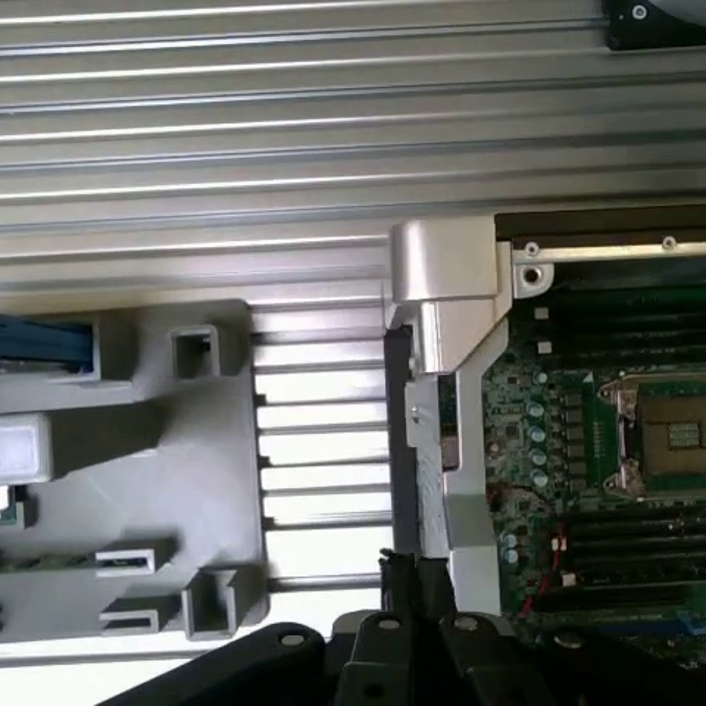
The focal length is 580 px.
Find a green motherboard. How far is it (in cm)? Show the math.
Location: (659, 419)
Opposite edges: (660, 289), (660, 634)
Apparent size = 634 - 289 = 345 px
True size ≈ 21.1 cm
Depth = focal length × true size / apparent size = 580 × 21.1 / 345 = 35.5 cm
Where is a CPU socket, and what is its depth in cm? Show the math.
Location: (686, 440)
Opposite edges: (678, 376), (684, 496)
Apparent size = √((684 - 678)² + (496 - 376)²) = 120 px
True size ≈ 7.4 cm
Depth = focal length × true size / apparent size = 580 × 7.4 / 120 = 35.8 cm
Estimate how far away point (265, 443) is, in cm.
37.2
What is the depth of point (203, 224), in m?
0.38
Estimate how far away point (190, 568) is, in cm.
36.2
